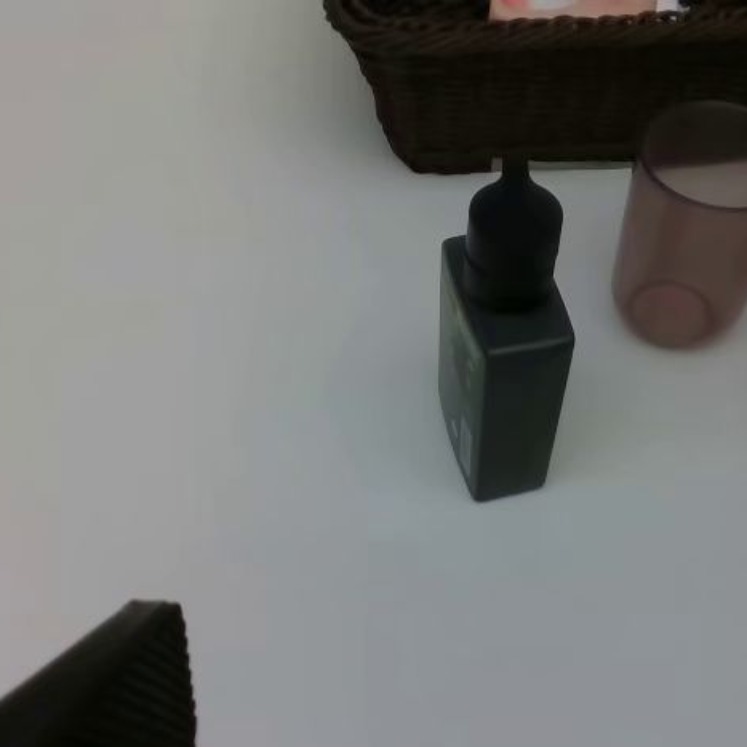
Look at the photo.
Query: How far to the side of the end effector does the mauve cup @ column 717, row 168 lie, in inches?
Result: Roughly 3.9 in right for the mauve cup @ column 717, row 168.
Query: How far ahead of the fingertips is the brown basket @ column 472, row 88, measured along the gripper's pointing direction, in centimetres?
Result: 38.7 cm in the pointing direction.
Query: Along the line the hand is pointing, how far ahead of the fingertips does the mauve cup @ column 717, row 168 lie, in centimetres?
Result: 31.5 cm forward.
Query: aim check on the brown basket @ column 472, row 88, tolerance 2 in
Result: yes
